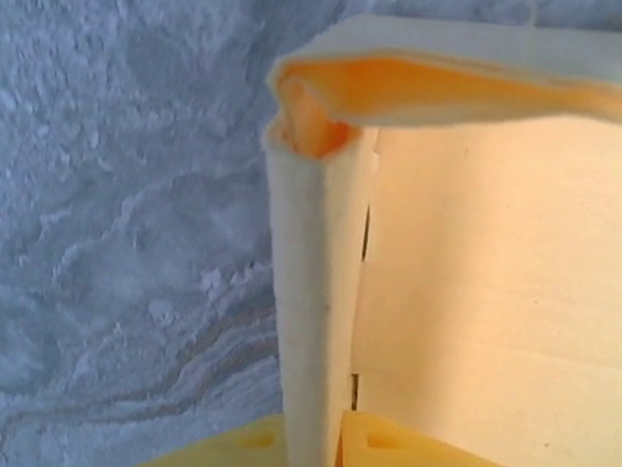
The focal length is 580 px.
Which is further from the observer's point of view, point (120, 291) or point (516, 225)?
point (120, 291)

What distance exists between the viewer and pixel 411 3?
75 millimetres

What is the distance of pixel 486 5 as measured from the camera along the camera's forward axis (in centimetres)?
7.3

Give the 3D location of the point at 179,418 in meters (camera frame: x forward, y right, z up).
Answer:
(0.133, -0.030, -0.042)

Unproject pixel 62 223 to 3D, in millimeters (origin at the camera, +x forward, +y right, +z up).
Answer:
(113, -49, 2)

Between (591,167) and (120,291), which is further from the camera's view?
(120,291)

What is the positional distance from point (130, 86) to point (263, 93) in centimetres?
2.3

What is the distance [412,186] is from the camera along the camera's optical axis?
0.089 metres

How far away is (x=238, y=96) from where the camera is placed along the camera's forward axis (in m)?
0.089

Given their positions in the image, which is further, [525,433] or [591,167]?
[525,433]

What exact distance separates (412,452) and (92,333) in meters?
0.081

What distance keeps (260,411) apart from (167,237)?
44mm

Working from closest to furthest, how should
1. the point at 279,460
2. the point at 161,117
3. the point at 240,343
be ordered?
1. the point at 279,460
2. the point at 161,117
3. the point at 240,343

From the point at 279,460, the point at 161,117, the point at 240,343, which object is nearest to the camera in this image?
the point at 279,460

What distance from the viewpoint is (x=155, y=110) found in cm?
9.5

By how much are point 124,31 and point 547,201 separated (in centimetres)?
6.9

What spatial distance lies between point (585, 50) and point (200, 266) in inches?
2.85

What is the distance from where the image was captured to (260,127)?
0.296 feet

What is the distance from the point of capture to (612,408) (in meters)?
0.103

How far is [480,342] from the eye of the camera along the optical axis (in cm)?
10.2

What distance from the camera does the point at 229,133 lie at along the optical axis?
0.305 feet

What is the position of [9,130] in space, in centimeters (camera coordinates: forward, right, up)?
(10.6, -5.5, 1.9)
